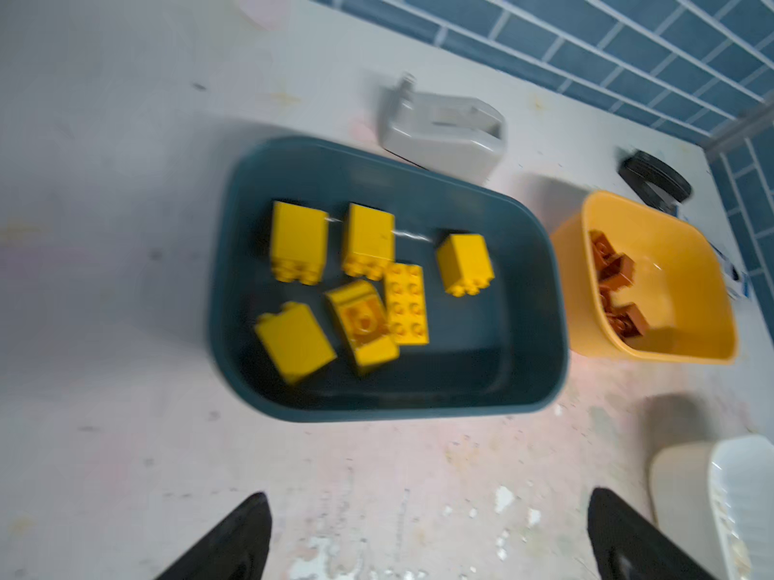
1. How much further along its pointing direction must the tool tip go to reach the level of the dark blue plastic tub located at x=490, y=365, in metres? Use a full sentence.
Along the tool axis, the dark blue plastic tub located at x=490, y=365 sits beyond the tool tip by 0.182 m.
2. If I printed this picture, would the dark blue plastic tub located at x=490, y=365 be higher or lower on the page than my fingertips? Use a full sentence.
In the picture, the dark blue plastic tub located at x=490, y=365 appears higher than the fingertips.
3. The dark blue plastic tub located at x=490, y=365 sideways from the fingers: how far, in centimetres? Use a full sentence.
Lining my fingers up with the dark blue plastic tub located at x=490, y=365 takes a sideways move of 5.8 cm to the right.
